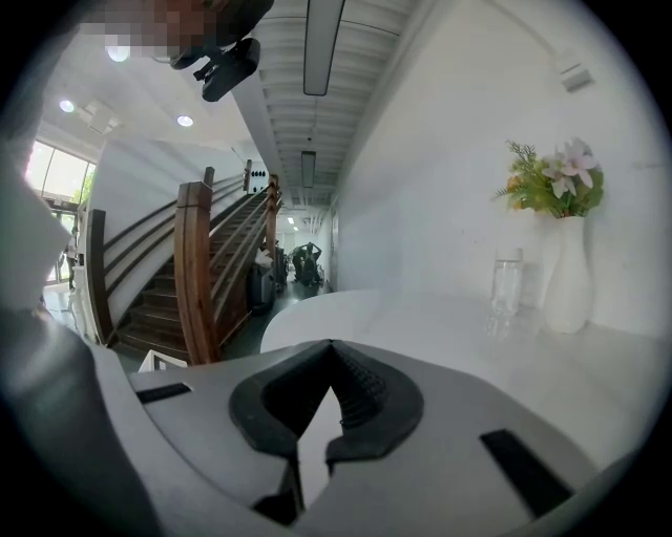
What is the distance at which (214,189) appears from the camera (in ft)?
9.393

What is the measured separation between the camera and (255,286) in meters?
2.054

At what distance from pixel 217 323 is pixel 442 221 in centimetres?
175.3

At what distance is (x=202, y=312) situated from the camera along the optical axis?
2.550ft

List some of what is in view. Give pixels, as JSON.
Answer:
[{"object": "vase", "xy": [567, 276]}, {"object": "tabletop", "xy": [420, 326]}]

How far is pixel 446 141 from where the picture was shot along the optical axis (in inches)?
19.57

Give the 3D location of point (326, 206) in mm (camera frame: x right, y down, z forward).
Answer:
(-208, -1711, 4539)

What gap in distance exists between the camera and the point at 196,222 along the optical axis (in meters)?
0.724

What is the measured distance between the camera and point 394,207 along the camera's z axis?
100.9 cm

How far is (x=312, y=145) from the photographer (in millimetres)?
2197

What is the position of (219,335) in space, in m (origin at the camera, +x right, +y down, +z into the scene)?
(-1.029, 0.654, 1.192)

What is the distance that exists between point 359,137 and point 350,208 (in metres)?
0.953

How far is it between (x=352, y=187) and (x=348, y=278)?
51.67 inches

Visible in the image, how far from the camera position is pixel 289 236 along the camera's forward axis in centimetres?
504.4

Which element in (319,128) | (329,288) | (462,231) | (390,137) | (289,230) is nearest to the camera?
(462,231)

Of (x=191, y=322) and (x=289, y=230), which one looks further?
(x=289, y=230)

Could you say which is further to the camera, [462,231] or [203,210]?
[203,210]

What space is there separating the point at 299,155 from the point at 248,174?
326.7cm
